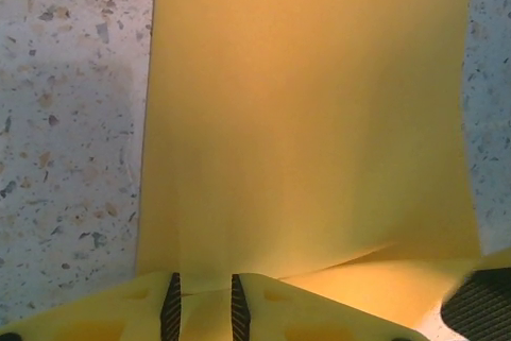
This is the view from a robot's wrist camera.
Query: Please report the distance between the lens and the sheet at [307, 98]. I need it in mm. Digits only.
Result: 109
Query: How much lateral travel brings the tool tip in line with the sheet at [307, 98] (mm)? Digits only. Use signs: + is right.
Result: 26
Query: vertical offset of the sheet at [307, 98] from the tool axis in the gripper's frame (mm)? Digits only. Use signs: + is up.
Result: 33
